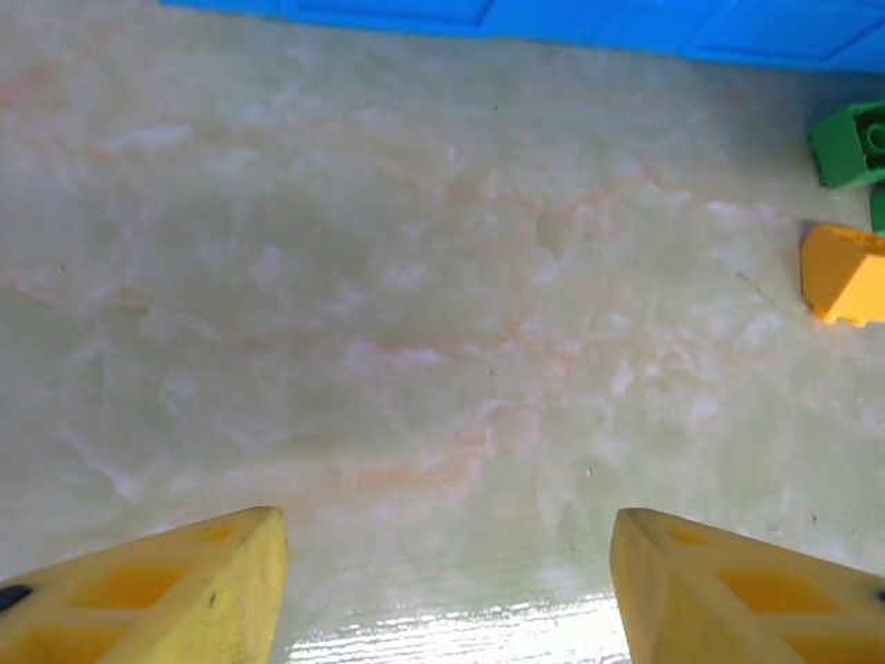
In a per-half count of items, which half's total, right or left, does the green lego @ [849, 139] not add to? left
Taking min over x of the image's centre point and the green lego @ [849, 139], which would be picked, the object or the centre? the centre
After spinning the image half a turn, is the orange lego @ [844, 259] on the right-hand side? no
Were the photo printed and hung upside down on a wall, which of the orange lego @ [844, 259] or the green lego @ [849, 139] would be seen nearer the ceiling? the orange lego
